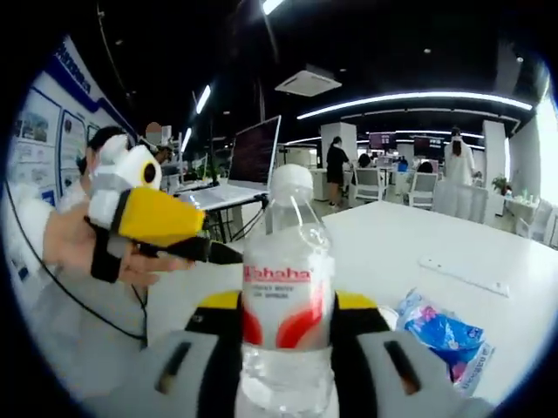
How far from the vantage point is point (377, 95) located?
3.049 m

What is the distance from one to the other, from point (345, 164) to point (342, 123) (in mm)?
2363

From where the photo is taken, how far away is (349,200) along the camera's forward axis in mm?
3277

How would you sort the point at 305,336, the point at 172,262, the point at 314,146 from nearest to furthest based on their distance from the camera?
the point at 305,336 < the point at 172,262 < the point at 314,146

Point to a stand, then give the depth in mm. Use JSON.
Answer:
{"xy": [248, 193], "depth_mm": 530}

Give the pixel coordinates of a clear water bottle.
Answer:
(286, 296)

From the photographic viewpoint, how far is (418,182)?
1998mm

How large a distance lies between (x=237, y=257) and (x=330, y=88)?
362.8 centimetres

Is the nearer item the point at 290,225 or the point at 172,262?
the point at 290,225

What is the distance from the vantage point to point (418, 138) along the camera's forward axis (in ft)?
7.760

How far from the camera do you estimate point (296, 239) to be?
9.2 centimetres

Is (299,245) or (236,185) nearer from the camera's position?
(299,245)

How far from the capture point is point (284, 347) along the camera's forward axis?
6.7 centimetres

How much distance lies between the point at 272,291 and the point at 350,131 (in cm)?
596.9

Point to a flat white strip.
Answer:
[465,275]

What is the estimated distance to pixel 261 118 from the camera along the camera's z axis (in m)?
0.632

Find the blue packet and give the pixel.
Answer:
(440,335)

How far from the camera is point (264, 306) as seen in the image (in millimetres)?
77

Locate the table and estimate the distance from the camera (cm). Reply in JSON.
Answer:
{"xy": [392, 235], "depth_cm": 54.3}

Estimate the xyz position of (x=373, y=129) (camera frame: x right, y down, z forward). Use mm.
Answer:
(2740, -2607, 4881)

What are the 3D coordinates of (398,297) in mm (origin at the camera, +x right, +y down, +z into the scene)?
(212, 162, 270)

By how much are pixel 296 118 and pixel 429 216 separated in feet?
17.596
